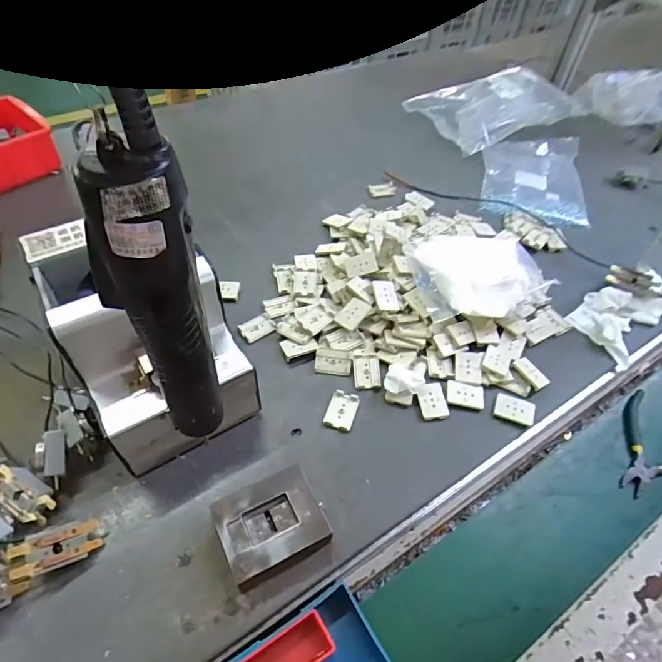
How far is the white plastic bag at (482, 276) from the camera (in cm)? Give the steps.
Edges: (414, 276), (557, 280)
True span ≈ 17.1 cm
Span in pixels = √((557 - 414)² + (280 - 276)²) = 143 px
Focal length ≈ 450 px
Distance from the camera = focal length · true span / span in pixels = 450 · 17.1 / 143 = 53.8 cm
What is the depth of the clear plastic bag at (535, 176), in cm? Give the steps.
Edges: (480, 191), (583, 191)
True span ≈ 16.1 cm
Span in pixels = 583 - 480 = 103 px
Distance from the camera = focal length · true span / span in pixels = 450 · 16.1 / 103 = 70.3 cm
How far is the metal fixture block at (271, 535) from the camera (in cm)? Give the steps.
Edges: (222, 549), (317, 501)
True span ≈ 8.7 cm
Span in pixels = √((317 - 222)² + (549 - 501)²) = 106 px
Distance from the camera = focal length · true span / span in pixels = 450 · 8.7 / 106 = 36.9 cm
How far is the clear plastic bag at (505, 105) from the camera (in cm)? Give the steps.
Edges: (402, 104), (585, 112)
True span ≈ 32.2 cm
Span in pixels = √((585 - 402)² + (112 - 104)²) = 183 px
Distance from the camera = focal length · true span / span in pixels = 450 · 32.2 / 183 = 79.2 cm
